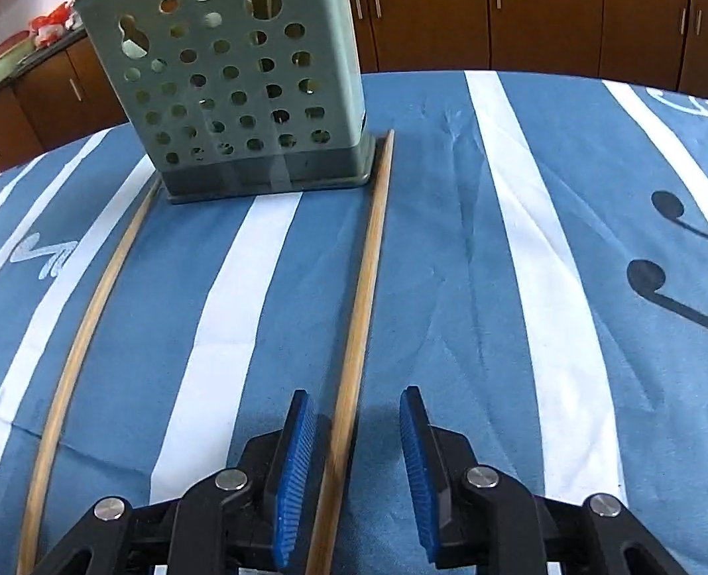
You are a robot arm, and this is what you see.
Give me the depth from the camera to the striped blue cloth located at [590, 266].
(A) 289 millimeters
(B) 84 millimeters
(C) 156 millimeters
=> C
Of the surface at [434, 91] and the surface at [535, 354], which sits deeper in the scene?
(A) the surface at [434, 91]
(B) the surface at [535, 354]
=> A
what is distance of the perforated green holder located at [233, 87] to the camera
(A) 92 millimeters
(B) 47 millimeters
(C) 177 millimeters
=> C
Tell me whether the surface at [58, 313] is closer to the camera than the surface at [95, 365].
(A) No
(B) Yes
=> A
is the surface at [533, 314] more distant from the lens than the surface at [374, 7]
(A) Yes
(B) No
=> B
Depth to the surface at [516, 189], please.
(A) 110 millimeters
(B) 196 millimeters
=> B
